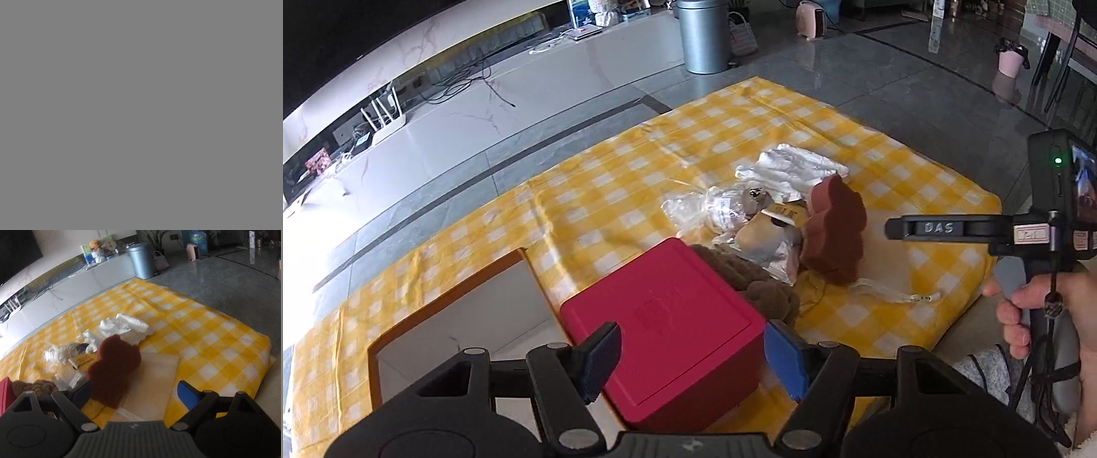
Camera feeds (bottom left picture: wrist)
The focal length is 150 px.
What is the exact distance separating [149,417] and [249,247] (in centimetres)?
366.3

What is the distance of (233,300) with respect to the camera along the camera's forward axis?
1.020 m

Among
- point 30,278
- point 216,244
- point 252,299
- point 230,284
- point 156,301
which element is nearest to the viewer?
point 156,301

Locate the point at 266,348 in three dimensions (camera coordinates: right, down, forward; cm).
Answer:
(26.8, 0.8, 24.7)

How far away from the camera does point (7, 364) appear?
16.59 inches

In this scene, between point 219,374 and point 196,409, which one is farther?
point 219,374

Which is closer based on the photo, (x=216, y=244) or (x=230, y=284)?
(x=230, y=284)

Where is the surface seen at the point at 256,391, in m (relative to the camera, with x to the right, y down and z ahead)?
(0.204, 0.082, 0.205)

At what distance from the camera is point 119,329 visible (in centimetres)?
33.8

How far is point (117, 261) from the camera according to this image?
1550 mm

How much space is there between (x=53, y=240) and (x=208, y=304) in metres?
1.707

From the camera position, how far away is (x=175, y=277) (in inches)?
58.80

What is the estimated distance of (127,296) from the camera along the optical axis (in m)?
0.506

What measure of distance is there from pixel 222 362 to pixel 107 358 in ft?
0.662

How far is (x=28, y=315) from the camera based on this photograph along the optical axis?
53.08 inches

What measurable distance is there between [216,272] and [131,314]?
4.892 ft

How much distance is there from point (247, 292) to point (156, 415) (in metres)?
1.345

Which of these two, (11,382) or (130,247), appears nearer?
(11,382)

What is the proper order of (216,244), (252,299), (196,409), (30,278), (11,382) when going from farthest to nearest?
1. (216,244)
2. (30,278)
3. (252,299)
4. (11,382)
5. (196,409)

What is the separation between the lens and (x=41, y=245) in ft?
3.902

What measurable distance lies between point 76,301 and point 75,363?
1524 millimetres

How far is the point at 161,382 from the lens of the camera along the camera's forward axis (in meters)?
0.258

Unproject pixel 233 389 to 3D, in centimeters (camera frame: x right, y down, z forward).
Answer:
(15.0, 7.3, 21.0)
